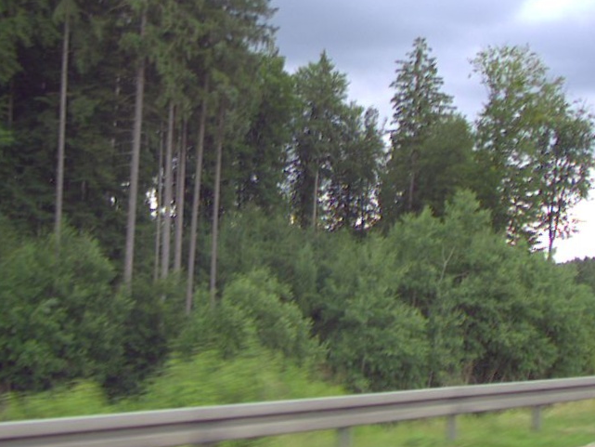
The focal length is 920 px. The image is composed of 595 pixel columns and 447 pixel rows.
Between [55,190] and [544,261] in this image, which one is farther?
[544,261]

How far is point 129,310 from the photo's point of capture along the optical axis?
166 ft

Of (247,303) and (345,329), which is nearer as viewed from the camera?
(247,303)

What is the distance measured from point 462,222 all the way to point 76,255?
34.4 m

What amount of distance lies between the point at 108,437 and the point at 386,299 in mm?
50015

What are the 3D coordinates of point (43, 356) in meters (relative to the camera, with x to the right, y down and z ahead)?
(-12.27, 6.10, 43.02)

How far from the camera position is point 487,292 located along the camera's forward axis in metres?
63.5

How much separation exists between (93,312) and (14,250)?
5.21 metres

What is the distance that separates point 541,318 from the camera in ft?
228

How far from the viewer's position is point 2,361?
44.4 meters

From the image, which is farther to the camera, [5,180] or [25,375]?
[5,180]

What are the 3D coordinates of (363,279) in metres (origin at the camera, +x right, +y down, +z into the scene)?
(3.79, 3.23, 55.90)

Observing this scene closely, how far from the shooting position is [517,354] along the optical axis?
6660cm

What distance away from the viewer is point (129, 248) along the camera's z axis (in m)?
54.2

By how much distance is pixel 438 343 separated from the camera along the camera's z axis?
58.6m

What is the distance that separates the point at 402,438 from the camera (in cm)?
1200

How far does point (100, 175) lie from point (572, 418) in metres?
48.5

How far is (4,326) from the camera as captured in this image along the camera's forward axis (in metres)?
42.2

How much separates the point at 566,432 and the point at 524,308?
5701cm

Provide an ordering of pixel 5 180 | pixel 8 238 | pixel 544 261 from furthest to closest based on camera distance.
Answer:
pixel 544 261 > pixel 5 180 > pixel 8 238

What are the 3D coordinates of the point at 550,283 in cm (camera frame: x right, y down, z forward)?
(1775, 427, 6902)

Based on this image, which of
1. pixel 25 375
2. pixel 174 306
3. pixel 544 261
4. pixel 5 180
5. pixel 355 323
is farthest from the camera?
pixel 544 261

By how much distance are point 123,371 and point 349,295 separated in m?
24.1
